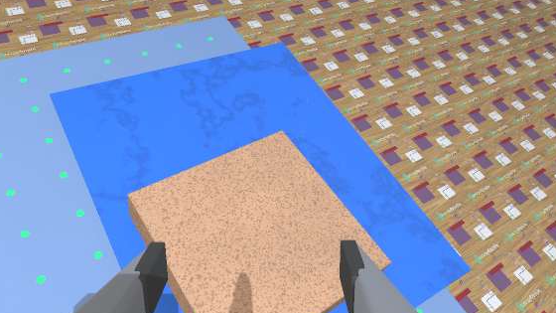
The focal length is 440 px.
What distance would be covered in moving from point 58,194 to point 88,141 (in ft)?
0.218

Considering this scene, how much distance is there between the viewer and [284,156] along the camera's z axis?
0.451m

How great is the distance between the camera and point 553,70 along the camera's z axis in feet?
6.369

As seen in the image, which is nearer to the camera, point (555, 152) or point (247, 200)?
point (247, 200)

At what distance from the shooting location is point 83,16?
4.944 feet

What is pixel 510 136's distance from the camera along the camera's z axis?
5.248 feet

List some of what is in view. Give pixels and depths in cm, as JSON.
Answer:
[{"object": "box", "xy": [251, 237], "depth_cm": 38.8}]

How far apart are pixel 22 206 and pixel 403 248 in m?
0.376

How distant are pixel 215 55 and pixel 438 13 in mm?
1746

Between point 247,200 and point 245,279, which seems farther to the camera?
point 247,200

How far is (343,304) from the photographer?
1.348 feet

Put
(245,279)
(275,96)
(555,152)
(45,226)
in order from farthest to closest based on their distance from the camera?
(555,152) > (275,96) > (45,226) > (245,279)

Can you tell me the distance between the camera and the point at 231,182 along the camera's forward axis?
419mm

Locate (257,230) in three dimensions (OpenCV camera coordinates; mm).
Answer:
(-18, 66, 394)

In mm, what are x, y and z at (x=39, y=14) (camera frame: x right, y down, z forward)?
(-805, -479, 1466)

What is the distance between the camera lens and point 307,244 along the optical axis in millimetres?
395

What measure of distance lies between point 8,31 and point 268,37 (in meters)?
0.868

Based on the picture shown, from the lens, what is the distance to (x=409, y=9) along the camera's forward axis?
1999 millimetres
